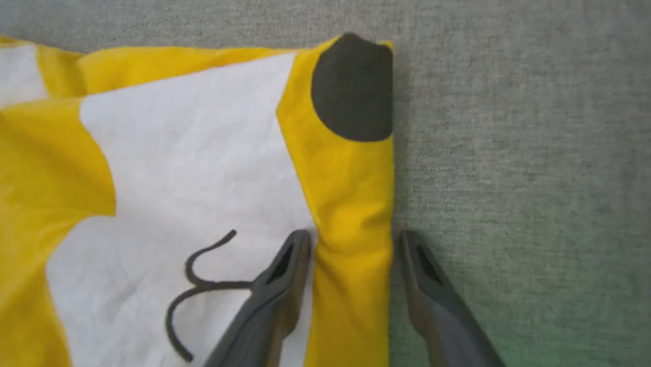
Are the camera and the spot at pixel (340, 192) separated by more than 22 cm? No
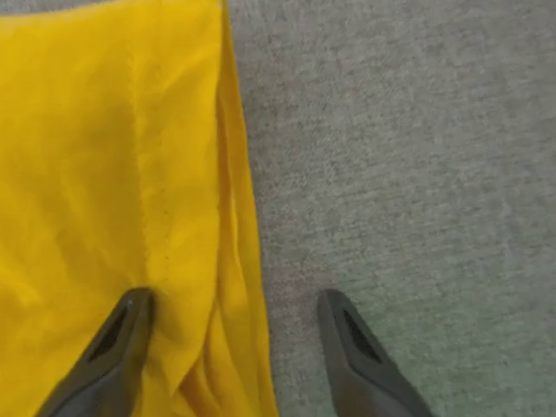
Are the camera and the spot at pixel (411, 258) separated by more than 20 cm? No
